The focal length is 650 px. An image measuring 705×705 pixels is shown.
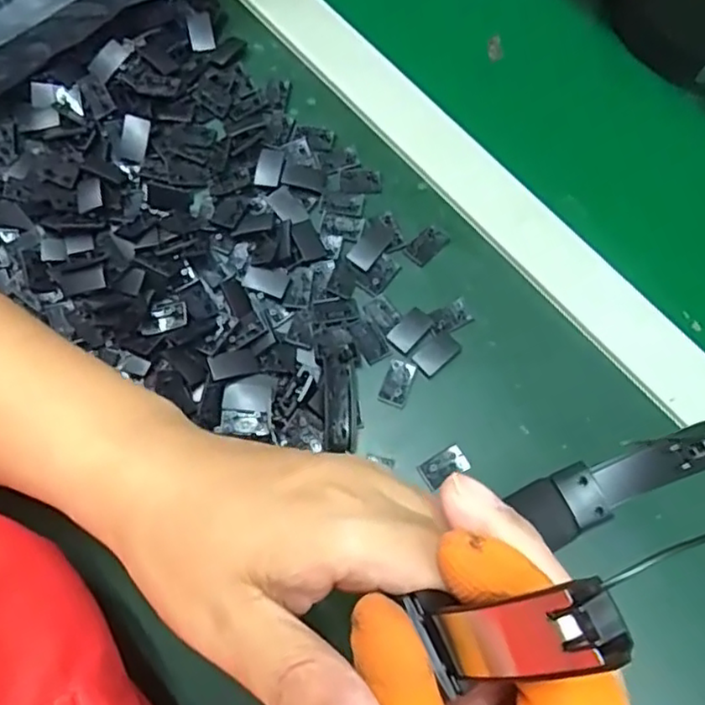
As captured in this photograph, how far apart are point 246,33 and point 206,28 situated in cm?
2.6

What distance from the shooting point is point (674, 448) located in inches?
9.64

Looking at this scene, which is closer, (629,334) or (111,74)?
(629,334)

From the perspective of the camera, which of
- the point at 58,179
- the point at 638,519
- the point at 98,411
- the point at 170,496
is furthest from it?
the point at 58,179

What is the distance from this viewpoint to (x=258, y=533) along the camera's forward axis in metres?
0.173

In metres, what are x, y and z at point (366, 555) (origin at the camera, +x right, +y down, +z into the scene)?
(0.003, 0.051, 0.162)

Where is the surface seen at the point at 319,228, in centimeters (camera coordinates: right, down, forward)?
(-2.0, -7.4, 38.8)

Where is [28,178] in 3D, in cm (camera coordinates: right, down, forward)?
(-19.3, -10.4, 38.7)

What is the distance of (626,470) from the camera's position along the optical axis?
9.87 inches

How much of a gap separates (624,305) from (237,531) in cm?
28.0

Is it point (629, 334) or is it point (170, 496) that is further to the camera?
point (629, 334)

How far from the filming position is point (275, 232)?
37.7cm

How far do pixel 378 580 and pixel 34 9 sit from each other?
380 mm

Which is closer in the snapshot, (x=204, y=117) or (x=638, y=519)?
(x=638, y=519)

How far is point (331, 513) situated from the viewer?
6.69 inches

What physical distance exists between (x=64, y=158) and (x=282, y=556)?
318mm

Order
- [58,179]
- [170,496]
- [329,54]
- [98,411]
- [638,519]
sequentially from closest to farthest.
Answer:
1. [170,496]
2. [98,411]
3. [638,519]
4. [58,179]
5. [329,54]

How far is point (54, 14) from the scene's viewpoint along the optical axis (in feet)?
1.251

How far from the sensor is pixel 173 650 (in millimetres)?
323

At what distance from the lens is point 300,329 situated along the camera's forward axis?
0.366m

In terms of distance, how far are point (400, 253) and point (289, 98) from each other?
0.130 m

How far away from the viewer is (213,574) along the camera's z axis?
0.172 meters

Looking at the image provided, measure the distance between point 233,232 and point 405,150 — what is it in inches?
4.72
